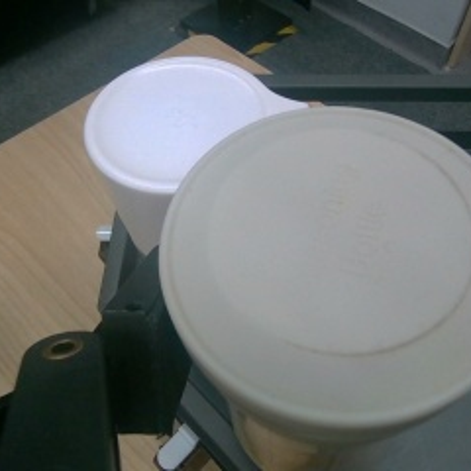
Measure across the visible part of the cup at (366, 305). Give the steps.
Actual size ≈ 5.9 cm
Endpoints: (252, 124), (434, 413)
Size in the image = √((434 − 252)² + (413 − 124)²) = 342 px
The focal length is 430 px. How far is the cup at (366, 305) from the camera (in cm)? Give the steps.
Distance = focal length × actual size ÷ size in the image = 430 × 5.9 ÷ 342 = 7.4 cm
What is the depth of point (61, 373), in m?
0.062
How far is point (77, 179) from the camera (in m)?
0.423
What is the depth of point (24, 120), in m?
1.337
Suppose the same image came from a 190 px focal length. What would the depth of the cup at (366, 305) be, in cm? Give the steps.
Distance = focal length × actual size ÷ size in the image = 190 × 5.9 ÷ 342 = 3.3 cm
